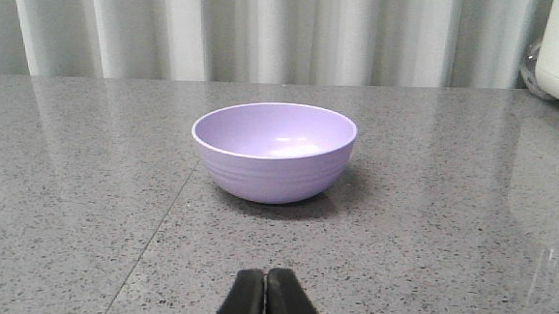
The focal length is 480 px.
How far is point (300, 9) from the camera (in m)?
0.722
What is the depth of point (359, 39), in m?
0.712
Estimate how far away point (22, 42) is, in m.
0.821
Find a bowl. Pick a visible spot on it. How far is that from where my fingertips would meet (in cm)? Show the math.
Where the fingertips would meet: pixel (267, 304), depth ≈ 12.0 cm
Bowl: pixel (263, 137), depth ≈ 44.4 cm
Ahead = object depth - fingertip depth = 44.4 - 12.0 = 32.4 cm
Right of the fingertips ≈ -0.4 cm
Down from the fingertips ≈ -7.4 cm
Straight-line distance = √(ahead² + right² + down²) = √(32.4² + (-0.4)² + (-7.4)²) = 33.2 cm
